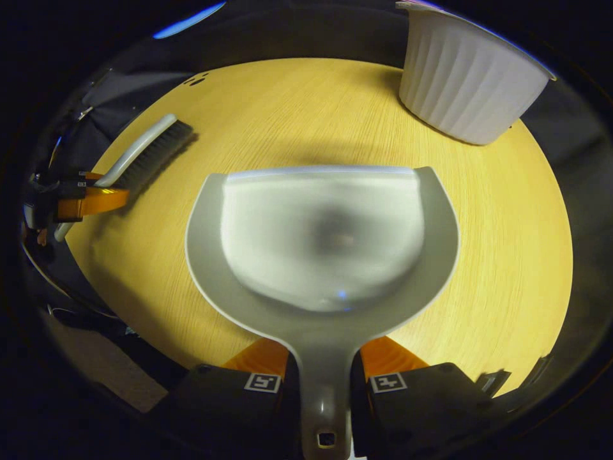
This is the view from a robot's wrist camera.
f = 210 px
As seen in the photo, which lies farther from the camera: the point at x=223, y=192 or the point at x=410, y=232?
point at x=223, y=192
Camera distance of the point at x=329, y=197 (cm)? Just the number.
17.1
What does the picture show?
A gripper holds a light grey dustpan over a round wooden table, with another gripper holding a brush on the left and a white ribbed bin at the upper right.
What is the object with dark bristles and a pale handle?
A hand brush
